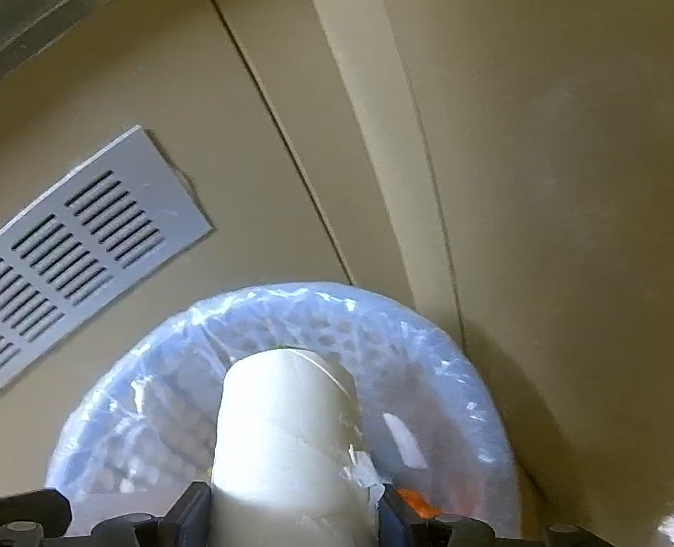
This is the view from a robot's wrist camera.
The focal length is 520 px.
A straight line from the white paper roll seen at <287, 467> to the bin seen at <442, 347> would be 5 inches long.
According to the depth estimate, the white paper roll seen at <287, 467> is 5 inches from the camera.
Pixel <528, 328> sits 9 inches from the camera.
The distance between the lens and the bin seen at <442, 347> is 9 inches.
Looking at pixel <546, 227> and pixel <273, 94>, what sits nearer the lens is pixel <546, 227>.
